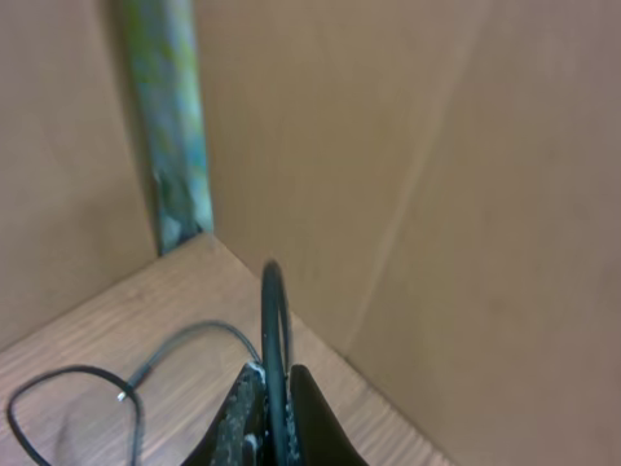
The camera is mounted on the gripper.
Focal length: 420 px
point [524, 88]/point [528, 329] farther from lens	point [528, 329]
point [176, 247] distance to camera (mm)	488
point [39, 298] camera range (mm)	380
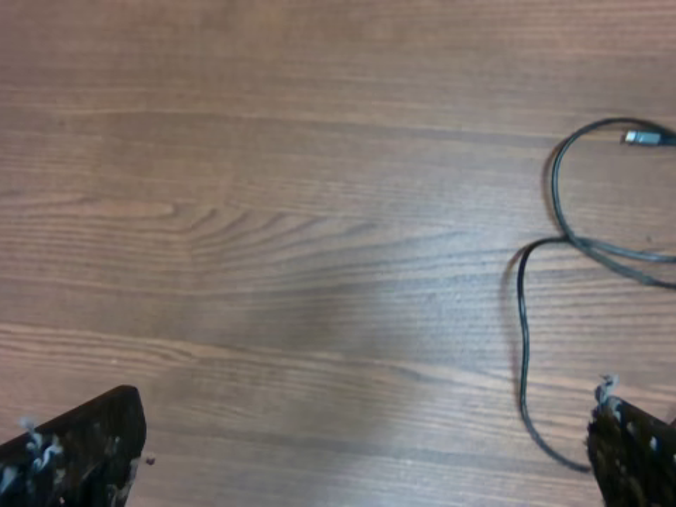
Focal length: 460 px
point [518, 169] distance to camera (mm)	406
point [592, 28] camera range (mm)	413
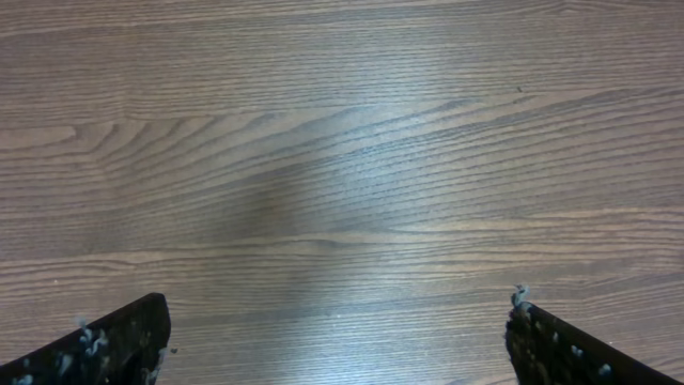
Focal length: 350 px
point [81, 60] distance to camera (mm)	323
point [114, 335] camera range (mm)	73
